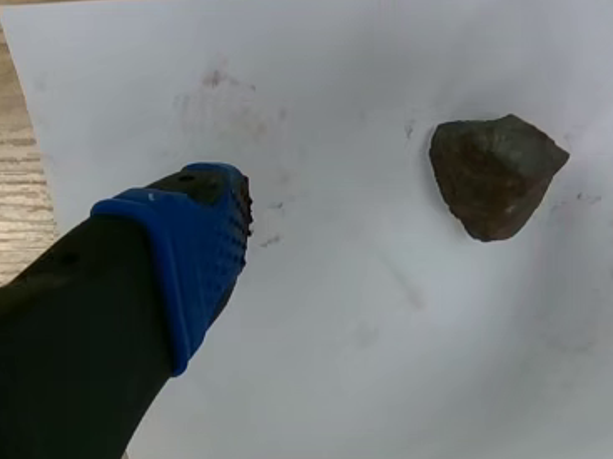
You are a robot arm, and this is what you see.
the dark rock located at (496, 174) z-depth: 117 mm
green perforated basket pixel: not visible
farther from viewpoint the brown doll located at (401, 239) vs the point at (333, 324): not in this picture
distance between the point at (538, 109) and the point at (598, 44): 17 mm
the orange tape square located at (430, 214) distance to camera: not in view
